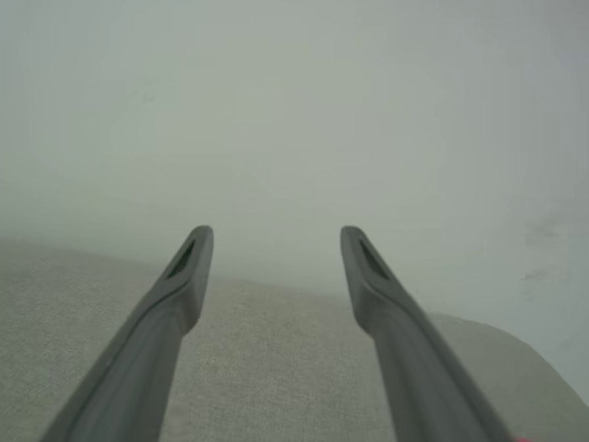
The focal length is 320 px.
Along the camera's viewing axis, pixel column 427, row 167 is 57 cm out.
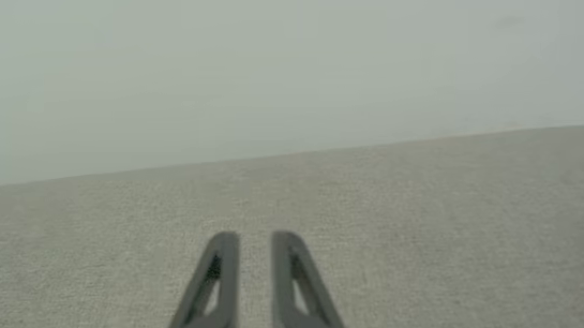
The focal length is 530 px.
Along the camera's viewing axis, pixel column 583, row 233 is 34 cm out.
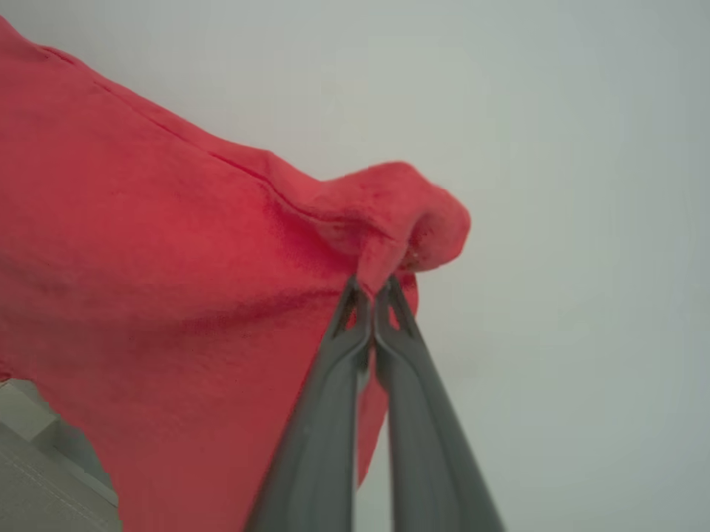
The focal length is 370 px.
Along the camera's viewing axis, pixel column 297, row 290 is 15 cm out.
